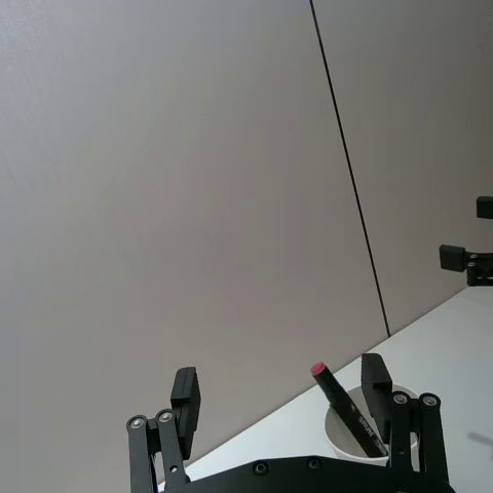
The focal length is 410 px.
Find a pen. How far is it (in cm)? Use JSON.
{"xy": [349, 409], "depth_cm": 35.1}
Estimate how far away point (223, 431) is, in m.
0.57
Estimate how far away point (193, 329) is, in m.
0.52
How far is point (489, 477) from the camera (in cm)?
38.8
